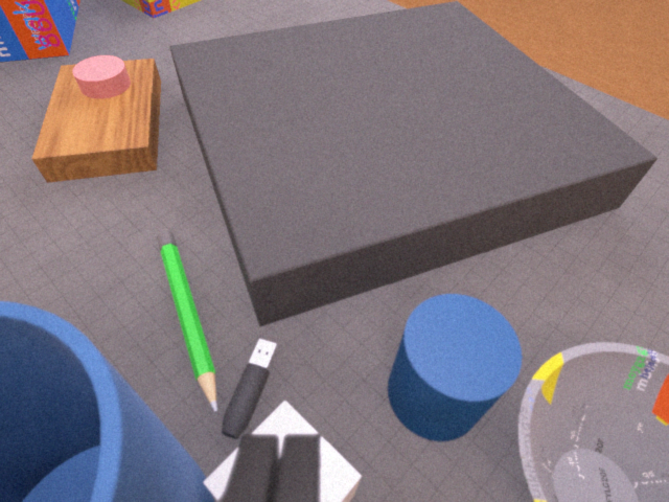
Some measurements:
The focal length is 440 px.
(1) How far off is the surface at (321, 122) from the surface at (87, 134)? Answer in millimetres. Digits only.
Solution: 143
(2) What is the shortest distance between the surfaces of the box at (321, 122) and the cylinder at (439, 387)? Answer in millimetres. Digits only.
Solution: 37
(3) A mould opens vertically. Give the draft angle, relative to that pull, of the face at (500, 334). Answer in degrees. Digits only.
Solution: 90
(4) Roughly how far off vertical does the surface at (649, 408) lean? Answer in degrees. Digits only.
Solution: 31
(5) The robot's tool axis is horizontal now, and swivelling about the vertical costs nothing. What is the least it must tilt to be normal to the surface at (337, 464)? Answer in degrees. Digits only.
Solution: 90
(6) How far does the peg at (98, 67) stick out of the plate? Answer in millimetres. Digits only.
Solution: 13
